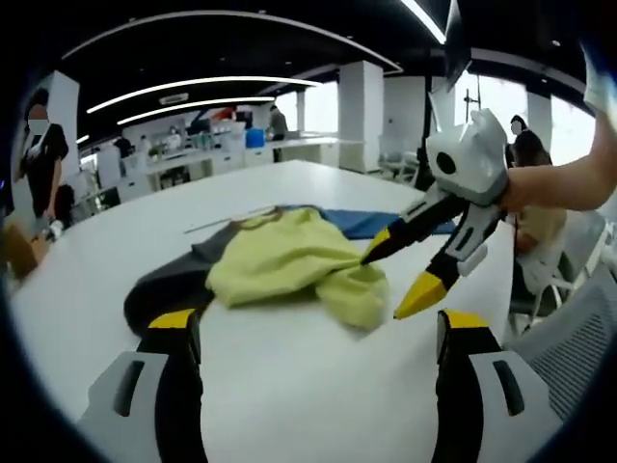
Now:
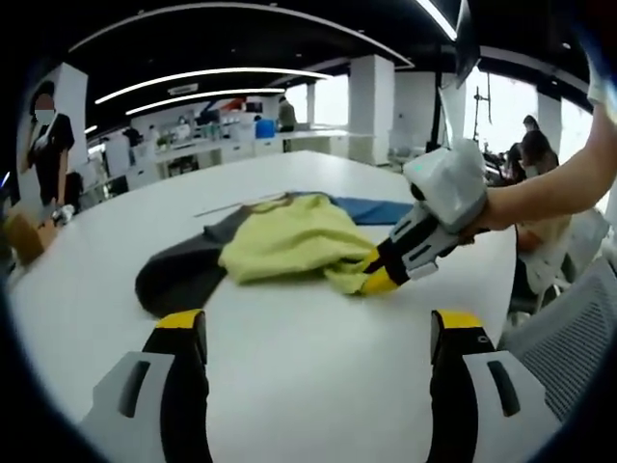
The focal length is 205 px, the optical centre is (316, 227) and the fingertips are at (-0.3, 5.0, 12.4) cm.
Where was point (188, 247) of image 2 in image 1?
[176, 268]
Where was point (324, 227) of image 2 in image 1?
[313, 244]
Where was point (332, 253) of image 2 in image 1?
[322, 271]
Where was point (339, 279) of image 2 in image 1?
[331, 299]
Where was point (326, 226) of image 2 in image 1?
[315, 243]
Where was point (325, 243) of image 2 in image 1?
[314, 262]
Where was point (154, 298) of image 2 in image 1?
[142, 322]
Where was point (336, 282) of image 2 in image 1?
[328, 302]
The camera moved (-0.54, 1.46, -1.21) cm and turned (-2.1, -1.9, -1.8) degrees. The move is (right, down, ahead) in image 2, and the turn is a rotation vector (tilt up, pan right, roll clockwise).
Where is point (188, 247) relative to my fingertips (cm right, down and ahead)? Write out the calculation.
Match in image 1: (176, 268)
Lens distortion: too large to triangulate
Depth ≈ 26.9 cm
Right of the camera ≈ -19.7 cm
Down from the camera ≈ 3.0 cm
From the fingertips = (right, down, depth) − fingertips = (-19.7, 3.0, 26.9) − (-0.3, 5.0, 12.4) = (-19.4, -2.0, 14.5) cm
Is that point where the fingertips would close? no
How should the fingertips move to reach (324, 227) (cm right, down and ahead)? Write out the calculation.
Match in image 1: (313, 244)
Lens distortion: small
With the camera's turn undone = (313, 244) rotated by (2.1, 1.9, 1.8) degrees = (319, 236)
Disparity in y = 236 − 227 = 9 px, too small to triangulate
Depth ≈ 29.9 cm
Right of the camera = (x − centre x) × depth / focal length = (324 − 316) × 29.9 / 205 = 1.2 cm
Down from the camera = (y − centre y) × depth / focal length = (227 − 227) × 29.9 / 205 = 0.0 cm
From the fingertips = (right, down, depth) − fingertips = (1.2, 0.0, 29.9) − (-0.3, 5.0, 12.4) = (1.5, -5.0, 17.5) cm
Is that point where the fingertips would close? no
